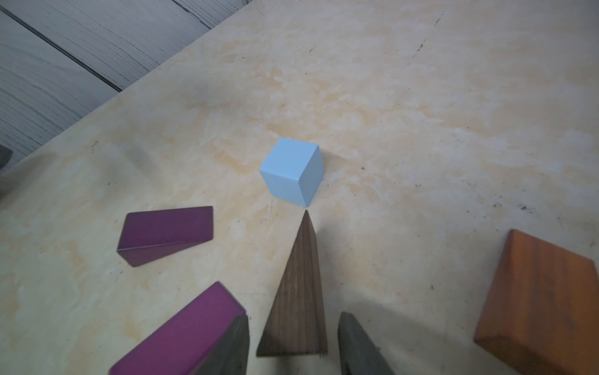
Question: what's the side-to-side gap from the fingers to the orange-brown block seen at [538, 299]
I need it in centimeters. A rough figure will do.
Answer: The left/right displacement of the orange-brown block seen at [538, 299] relative to the tool tip is 9 cm right.

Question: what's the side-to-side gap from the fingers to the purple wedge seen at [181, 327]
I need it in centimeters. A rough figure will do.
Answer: The left/right displacement of the purple wedge seen at [181, 327] relative to the tool tip is 6 cm left.

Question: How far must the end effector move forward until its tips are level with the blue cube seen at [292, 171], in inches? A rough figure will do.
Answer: Along the gripper's pointing direction, the blue cube seen at [292, 171] lies ahead of the fingertips by 2 in.

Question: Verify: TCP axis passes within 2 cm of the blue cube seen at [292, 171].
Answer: No

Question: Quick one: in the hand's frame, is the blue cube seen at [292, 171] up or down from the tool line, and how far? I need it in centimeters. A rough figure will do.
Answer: The up/down move of the end effector in its own frame that lines it up with the blue cube seen at [292, 171] is 5 cm up.

